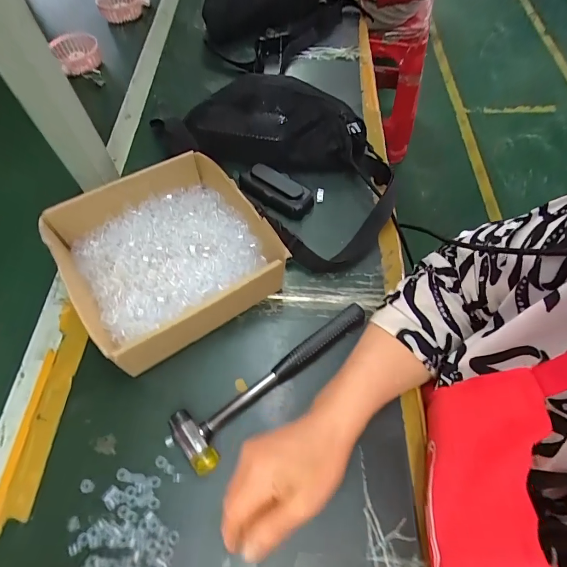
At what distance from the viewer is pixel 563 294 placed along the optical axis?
251mm

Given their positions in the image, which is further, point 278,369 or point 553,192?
point 553,192

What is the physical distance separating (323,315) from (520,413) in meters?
0.219

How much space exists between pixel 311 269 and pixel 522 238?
22.4 cm

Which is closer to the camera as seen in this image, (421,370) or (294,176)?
(421,370)

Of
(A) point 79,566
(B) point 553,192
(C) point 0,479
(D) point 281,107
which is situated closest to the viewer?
(A) point 79,566

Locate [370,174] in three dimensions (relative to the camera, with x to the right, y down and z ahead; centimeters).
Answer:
(12.7, -16.0, 51.9)

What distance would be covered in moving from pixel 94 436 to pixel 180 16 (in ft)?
2.283

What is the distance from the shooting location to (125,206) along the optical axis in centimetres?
44.7

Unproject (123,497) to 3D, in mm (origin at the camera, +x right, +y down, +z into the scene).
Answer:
(-148, 197, 328)

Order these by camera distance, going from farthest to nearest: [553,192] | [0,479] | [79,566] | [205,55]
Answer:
[553,192] > [205,55] > [0,479] > [79,566]

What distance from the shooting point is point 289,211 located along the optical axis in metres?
0.482

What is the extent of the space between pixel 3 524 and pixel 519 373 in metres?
0.451

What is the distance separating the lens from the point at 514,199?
1412mm

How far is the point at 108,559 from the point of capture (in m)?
0.308

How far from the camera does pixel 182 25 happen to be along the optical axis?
0.615m

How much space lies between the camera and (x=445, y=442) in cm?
30.4

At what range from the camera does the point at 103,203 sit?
42.9cm

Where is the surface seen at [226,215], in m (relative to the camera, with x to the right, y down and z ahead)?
(-0.072, -0.087, 0.453)

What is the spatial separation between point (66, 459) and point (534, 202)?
170.7cm

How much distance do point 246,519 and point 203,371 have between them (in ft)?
0.501

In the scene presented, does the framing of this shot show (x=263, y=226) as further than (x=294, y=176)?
No

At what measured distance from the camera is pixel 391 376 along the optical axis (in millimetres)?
339
